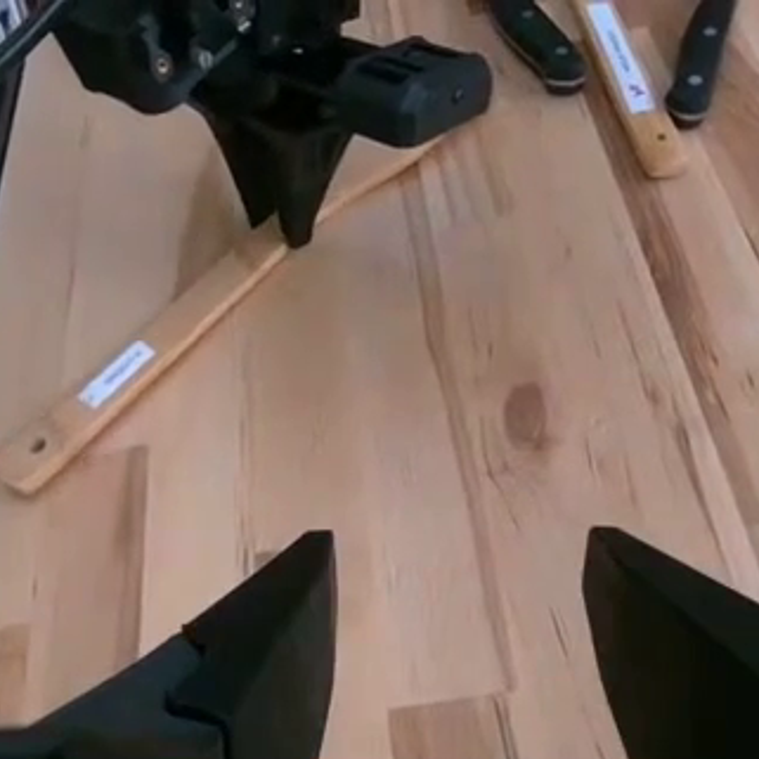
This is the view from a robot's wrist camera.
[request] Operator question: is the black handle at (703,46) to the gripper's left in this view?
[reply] no
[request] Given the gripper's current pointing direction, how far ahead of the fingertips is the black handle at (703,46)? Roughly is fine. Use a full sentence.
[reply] In the pointing direction, the distance still to close between the jaws and the black handle at (703,46) is 32 cm.
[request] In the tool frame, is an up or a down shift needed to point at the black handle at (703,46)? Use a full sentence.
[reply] In the gripper's frame, pointing straight at the black handle at (703,46) requires the gripper to move up.
